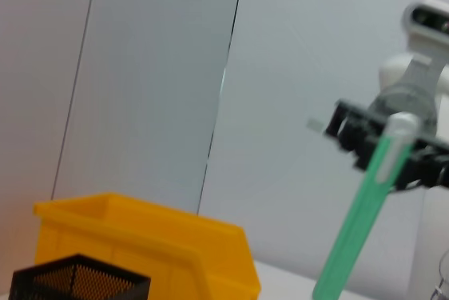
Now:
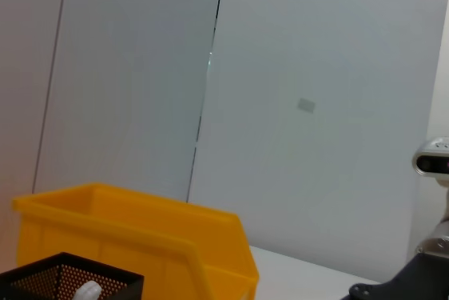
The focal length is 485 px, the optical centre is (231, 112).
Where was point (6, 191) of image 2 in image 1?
[28, 196]
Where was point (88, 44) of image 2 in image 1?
[109, 62]
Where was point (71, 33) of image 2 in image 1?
[94, 51]
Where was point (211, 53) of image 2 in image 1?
[225, 72]
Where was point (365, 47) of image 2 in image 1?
[374, 72]
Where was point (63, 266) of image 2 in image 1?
[78, 266]
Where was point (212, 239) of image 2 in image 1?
[218, 250]
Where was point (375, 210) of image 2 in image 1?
[380, 230]
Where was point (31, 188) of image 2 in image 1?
[51, 194]
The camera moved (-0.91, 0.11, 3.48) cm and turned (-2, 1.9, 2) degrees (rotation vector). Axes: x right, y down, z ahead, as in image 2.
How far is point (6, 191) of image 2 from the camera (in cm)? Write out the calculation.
In image 1: (28, 196)
Lens distortion: small
With the camera's turn undone = (28, 196) rotated by (2, -1.9, -2) degrees = (13, 187)
Shift in x = 13 - 6 = 7 px, too small to triangulate
Depth ≈ 52.3 cm
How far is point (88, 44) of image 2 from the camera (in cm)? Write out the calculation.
In image 1: (109, 62)
Lens distortion: small
With the camera's turn undone = (109, 62) rotated by (2, -1.9, -2) degrees = (89, 49)
Shift in y = 49 - 44 = 5 px, too small to triangulate
Depth ≈ 61.1 cm
